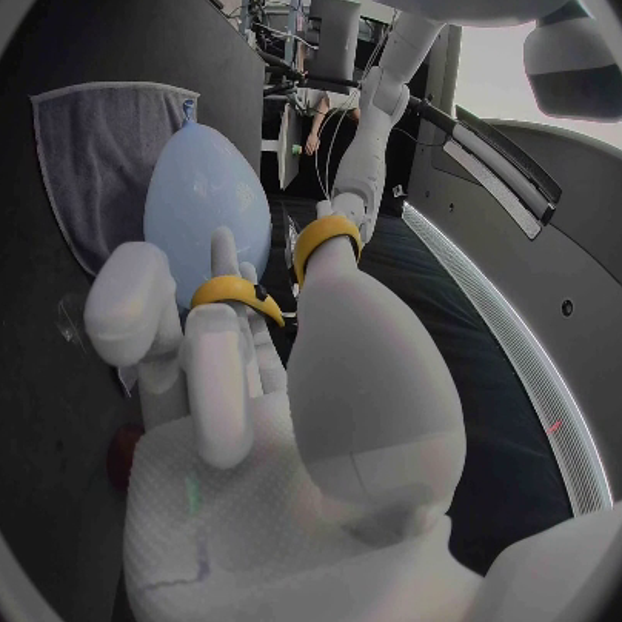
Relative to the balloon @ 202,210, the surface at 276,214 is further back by 2.02 m.
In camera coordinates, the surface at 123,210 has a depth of 0.17 m.
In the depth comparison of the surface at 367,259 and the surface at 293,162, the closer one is the surface at 367,259.
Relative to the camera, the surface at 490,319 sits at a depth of 1.28 m.
